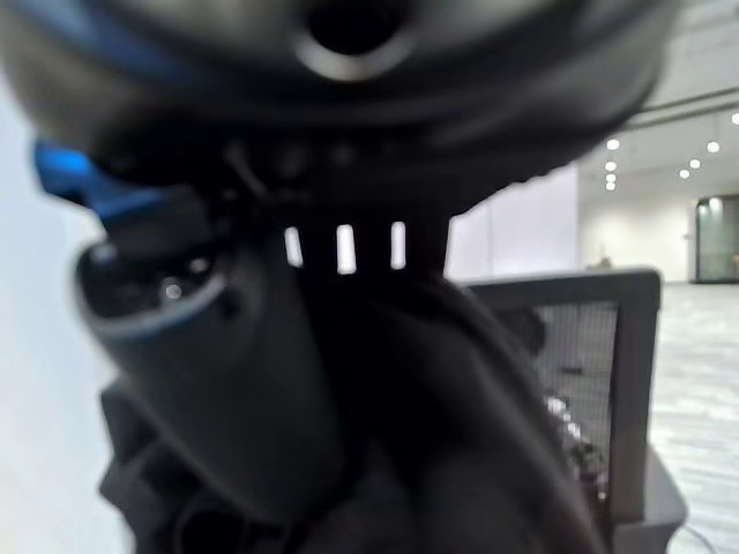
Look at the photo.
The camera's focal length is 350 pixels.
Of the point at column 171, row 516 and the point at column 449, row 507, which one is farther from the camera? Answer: The point at column 171, row 516.
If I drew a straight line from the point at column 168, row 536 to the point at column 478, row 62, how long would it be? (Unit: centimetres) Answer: 13 centimetres.
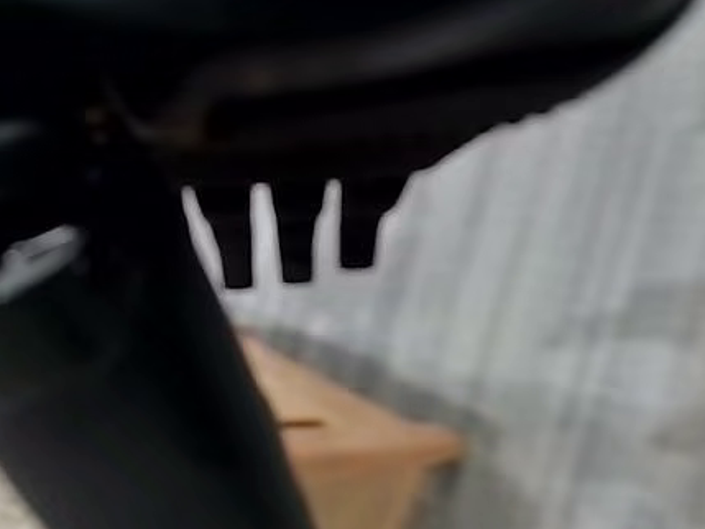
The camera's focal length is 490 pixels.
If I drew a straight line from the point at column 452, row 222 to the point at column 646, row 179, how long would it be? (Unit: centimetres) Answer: 22 centimetres.
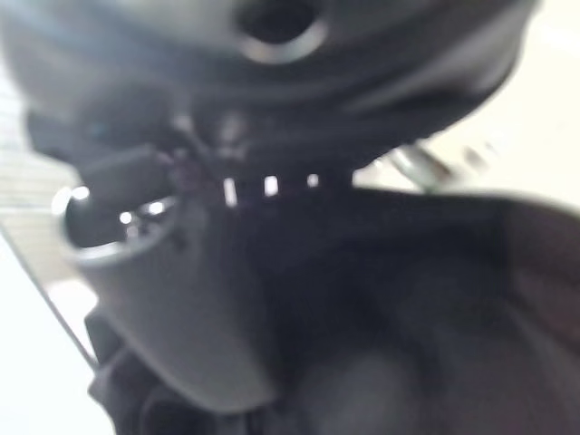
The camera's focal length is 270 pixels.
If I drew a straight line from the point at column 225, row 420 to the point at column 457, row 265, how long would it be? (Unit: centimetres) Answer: 10 centimetres.
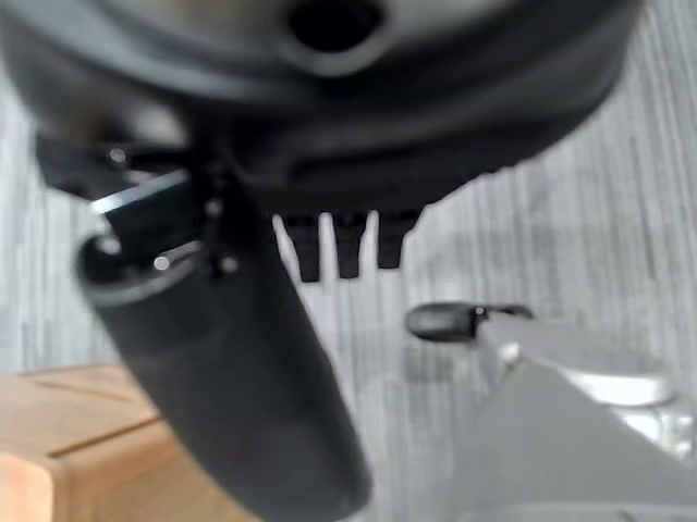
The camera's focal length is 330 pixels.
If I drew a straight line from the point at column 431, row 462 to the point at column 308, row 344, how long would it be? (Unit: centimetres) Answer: 64 centimetres.
